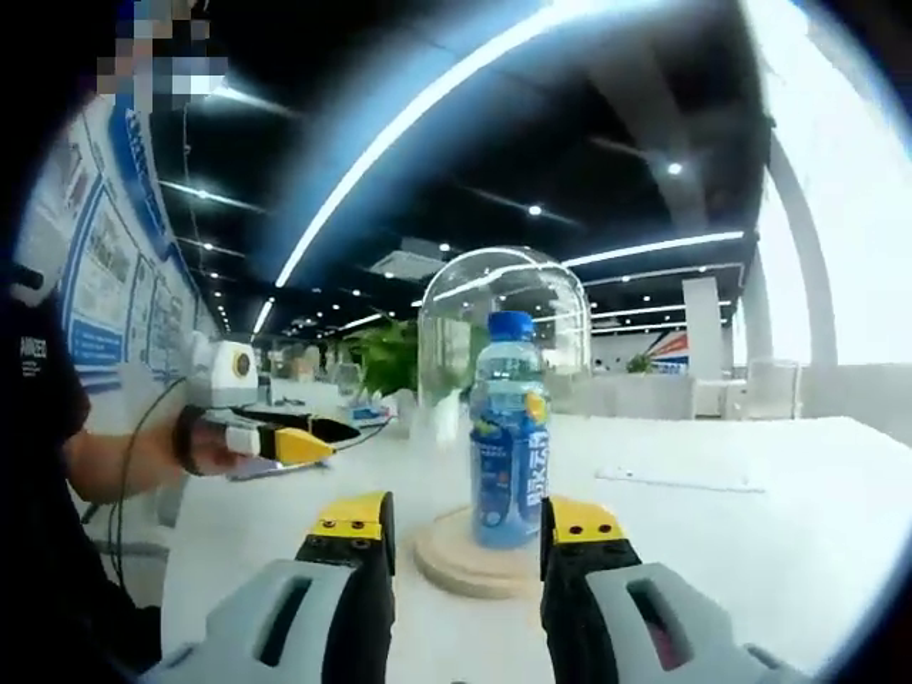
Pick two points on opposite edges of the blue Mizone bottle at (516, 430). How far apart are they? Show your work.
Actual span ≈ 6.3 cm
Edge pixels: (470, 430), (547, 430)
Span in the image = 547 - 470 = 77 px
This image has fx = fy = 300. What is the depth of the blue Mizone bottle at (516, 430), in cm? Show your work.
Depth = focal length × actual span / span in the image = 300 × 6.3 / 77 = 24.5 cm
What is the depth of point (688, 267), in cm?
395.4
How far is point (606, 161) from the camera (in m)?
2.299
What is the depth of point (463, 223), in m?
3.518
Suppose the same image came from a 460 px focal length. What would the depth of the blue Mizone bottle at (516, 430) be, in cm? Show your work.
Depth = focal length × actual span / span in the image = 460 × 6.3 / 77 = 37.6 cm
